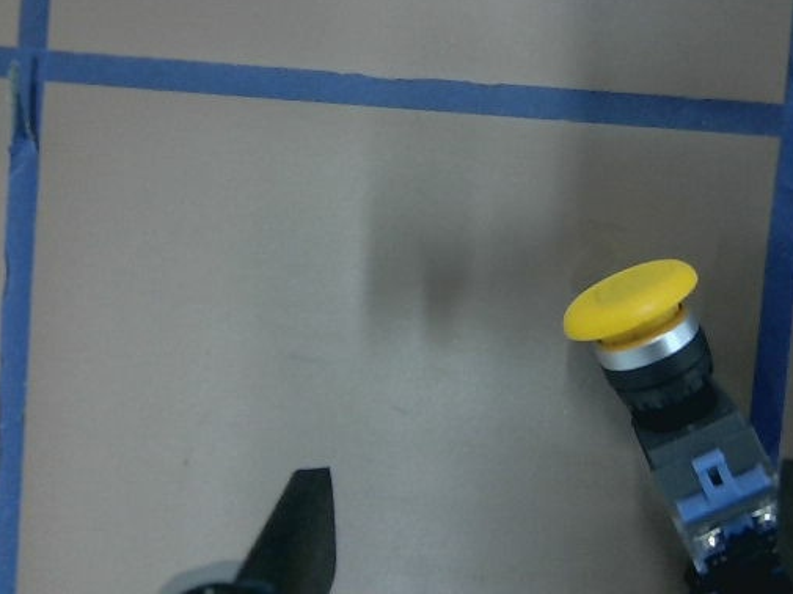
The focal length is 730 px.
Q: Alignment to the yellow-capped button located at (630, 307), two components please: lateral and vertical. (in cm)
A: Depth aside, aligning with the yellow-capped button located at (630, 307) needs a move of 2.2 centimetres right and 3.2 centimetres up.
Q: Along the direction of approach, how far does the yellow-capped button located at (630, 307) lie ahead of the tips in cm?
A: The approach depth from the fingertips to the yellow-capped button located at (630, 307) is about 2.9 centimetres.
